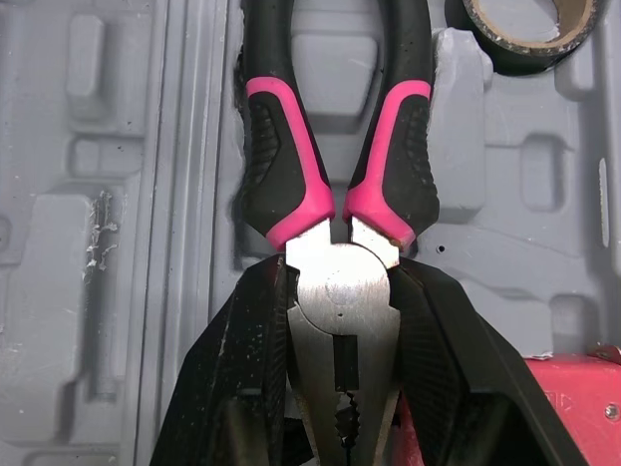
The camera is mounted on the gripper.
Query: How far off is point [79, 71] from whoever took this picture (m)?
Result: 0.109m.
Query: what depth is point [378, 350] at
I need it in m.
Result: 0.082m.
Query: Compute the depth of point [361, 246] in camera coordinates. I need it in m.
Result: 0.088m.
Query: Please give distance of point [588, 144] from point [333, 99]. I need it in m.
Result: 0.077m.
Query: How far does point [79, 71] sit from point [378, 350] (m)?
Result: 0.109m.
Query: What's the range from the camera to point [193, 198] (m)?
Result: 0.100m.
